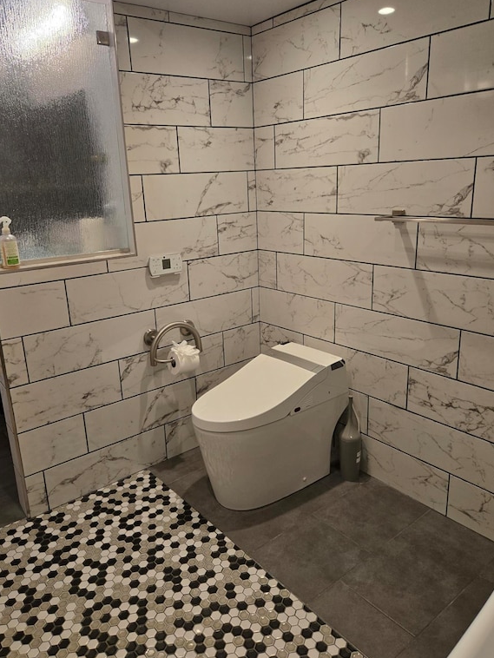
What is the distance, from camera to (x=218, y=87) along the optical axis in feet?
7.85

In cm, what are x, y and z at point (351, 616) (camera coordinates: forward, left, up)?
(167, -34, -93)

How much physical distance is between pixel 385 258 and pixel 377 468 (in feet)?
3.19

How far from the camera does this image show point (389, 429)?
2.27m

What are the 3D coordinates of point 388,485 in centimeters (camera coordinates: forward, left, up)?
(233, -64, -71)

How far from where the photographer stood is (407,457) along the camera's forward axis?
2.22 meters

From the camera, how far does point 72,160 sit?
6.89ft

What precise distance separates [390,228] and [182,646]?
1.65 meters

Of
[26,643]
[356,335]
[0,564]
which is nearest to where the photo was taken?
[26,643]

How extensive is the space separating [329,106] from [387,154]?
15.0 inches

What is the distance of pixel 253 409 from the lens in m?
2.03

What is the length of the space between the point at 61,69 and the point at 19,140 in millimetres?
343

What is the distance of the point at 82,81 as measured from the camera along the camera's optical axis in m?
2.08

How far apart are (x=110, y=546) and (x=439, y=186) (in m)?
1.86

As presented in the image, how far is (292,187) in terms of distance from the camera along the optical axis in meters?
2.45

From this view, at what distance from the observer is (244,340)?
2803mm

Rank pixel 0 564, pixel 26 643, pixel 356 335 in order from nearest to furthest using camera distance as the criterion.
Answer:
pixel 26 643 → pixel 0 564 → pixel 356 335

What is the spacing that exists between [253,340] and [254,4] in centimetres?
162

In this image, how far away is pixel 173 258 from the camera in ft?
7.84

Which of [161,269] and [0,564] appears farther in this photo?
[161,269]

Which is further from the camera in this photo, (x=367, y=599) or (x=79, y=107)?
(x=79, y=107)

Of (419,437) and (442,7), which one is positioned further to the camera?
(419,437)

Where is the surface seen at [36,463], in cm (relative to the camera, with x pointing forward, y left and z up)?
(215, 89, -57)
